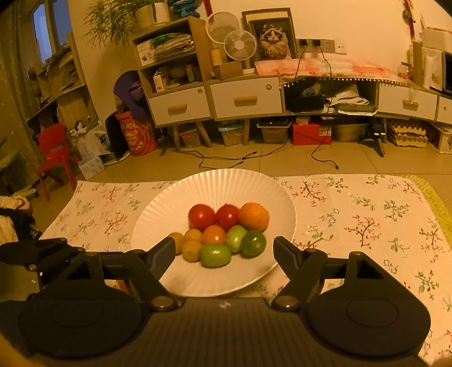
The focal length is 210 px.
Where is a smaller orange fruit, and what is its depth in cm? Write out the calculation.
Location: (214, 234)
Edge pixels: (202, 234), (226, 234)
Size in the image = 226 − 202 = 24 px
True size ≈ 2.8 cm
Depth = focal length × true size / size in the image = 210 × 2.8 / 24 = 24.5 cm
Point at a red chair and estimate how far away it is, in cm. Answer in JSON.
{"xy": [55, 158], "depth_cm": 119.8}
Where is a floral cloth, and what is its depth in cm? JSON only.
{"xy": [367, 225], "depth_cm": 22.9}
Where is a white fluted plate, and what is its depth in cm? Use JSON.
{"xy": [169, 282], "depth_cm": 19.7}
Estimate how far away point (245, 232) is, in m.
0.23
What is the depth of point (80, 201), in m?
0.43
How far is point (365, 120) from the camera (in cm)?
94.2
